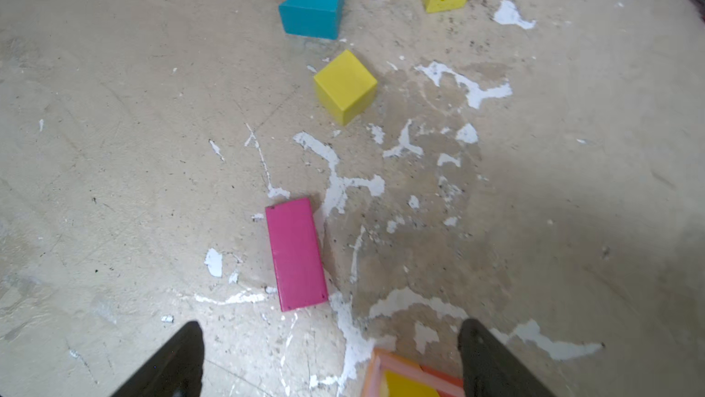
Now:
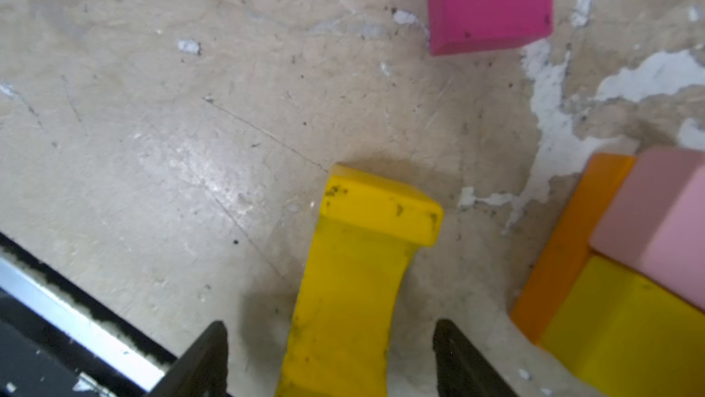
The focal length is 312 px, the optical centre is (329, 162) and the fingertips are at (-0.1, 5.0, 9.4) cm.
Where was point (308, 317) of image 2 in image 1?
out of view
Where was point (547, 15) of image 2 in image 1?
[322, 293]
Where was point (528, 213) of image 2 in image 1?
[347, 386]
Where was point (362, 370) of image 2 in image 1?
out of view
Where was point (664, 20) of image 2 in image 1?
[393, 273]
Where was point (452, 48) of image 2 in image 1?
[290, 307]
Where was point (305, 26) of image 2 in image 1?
[224, 300]
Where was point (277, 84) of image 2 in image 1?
[211, 332]
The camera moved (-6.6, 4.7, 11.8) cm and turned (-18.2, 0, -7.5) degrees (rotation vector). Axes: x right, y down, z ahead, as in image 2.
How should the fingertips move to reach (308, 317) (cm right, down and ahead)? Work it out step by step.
In image 1: out of view, so can't triangulate
Depth by eye ≈ 8.5 cm
Right of the camera ≈ -0.6 cm
Down from the camera ≈ 3.9 cm
Offset = (right, down, depth) − fingertips = (-0.6, 3.9, 8.5) − (-0.1, 5.0, 9.4) = (-0.5, -1.1, -0.9) cm
Would the fingertips close on that exact spot? maybe
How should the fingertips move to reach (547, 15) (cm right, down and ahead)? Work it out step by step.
In image 1: (322, 293)
Lens distortion: small
Corrected for the turn = (322, 293) rotated by (18.2, 0, 7.5) degrees = (313, 185)
Shift in x = 313 − 547 = -234 px
Pixels from centre = 313 − 329 = -16 px
Depth = (focal length × move right − pixels from centre × move ahead) ÷ shift = (312 × (-6.6) − (-16) × 11.8) ÷ (-234) = (-2059.2 − (-188.8)) ÷ (-234) = -1870.4 ÷ (-234) = 8.0 cm
Right of the camera ≈ 5.6 cm
Down from the camera ≈ -3.5 cm
Offset = (right, down, depth) − fingertips = (5.6, -3.5, 8.0) − (-0.1, 5.0, 9.4) = (5.7, -8.5, -1.4) cm
Would the fingertips close on that exact spot? no
